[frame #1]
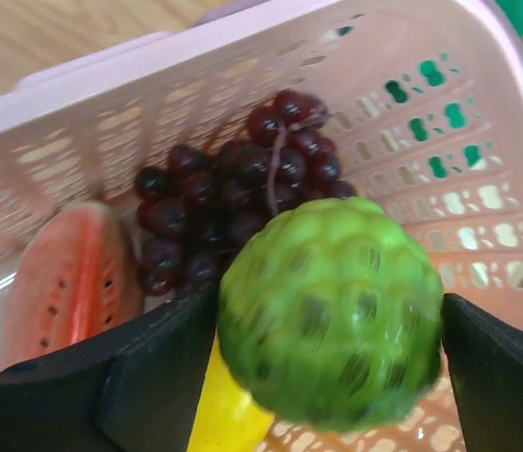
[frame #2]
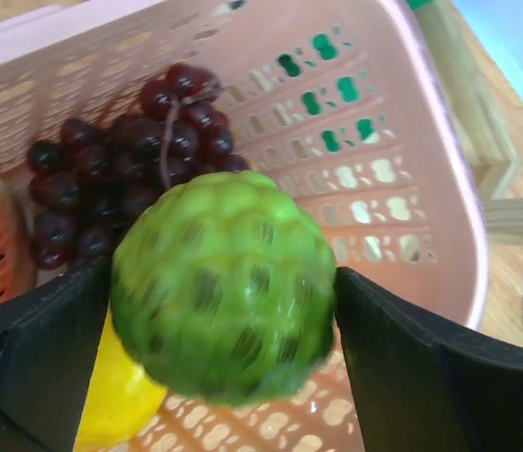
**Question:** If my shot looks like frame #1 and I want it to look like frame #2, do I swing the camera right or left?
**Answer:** right

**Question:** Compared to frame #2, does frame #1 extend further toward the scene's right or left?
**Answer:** left

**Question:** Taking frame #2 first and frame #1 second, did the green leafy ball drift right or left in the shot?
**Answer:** right

